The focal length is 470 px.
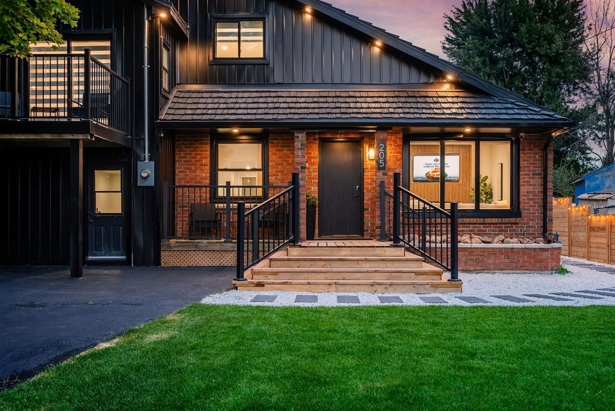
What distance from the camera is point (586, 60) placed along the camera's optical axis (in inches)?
1100

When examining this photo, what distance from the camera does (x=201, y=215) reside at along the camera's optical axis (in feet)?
32.7

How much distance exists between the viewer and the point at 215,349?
12.5 feet

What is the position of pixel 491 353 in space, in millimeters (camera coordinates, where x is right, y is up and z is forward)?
(1484, -1189, 3732)

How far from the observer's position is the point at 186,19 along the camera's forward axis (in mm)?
10978

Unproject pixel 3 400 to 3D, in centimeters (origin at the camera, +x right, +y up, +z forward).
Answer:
(-184, -118, 283)

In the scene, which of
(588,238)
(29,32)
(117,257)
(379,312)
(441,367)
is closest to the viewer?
(441,367)

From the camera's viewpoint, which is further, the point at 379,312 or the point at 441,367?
the point at 379,312

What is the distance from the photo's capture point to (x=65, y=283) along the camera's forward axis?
24.5ft

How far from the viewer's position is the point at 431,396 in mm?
2858

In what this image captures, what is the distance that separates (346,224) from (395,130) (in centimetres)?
232

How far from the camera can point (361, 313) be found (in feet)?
17.3

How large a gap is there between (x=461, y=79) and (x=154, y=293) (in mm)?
8178

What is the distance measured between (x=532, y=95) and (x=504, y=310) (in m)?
25.6

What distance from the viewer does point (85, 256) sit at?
978cm

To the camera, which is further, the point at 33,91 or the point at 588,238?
the point at 588,238

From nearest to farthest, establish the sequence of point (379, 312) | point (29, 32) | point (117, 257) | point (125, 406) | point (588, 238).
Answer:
point (125, 406), point (379, 312), point (29, 32), point (117, 257), point (588, 238)

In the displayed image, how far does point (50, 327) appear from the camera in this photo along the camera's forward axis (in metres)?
4.65

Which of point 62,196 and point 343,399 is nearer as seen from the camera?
point 343,399

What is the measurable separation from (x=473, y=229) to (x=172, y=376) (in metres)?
8.28

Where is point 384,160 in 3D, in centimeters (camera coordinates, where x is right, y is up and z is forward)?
(160, 94, 969)

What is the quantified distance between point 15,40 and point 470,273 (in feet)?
28.3

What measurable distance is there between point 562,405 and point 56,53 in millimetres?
9521
